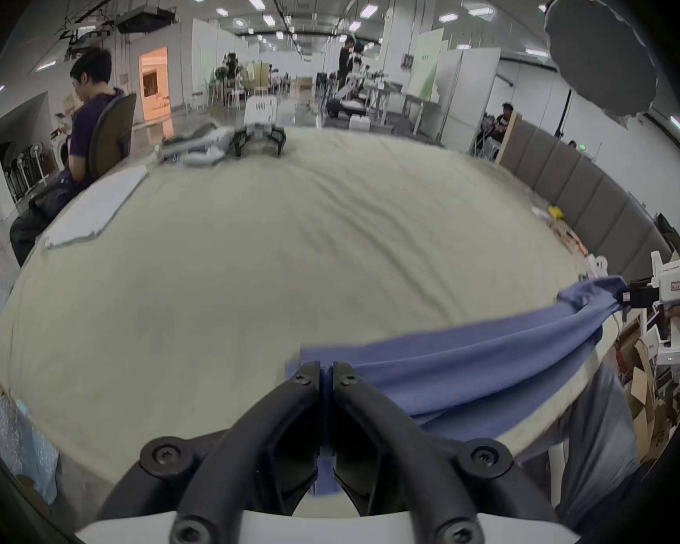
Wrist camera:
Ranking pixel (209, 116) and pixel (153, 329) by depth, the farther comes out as pixel (209, 116).
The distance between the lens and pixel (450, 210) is 48.6 centimetres.
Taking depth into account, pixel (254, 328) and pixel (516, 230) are 67.7 centimetres apart.
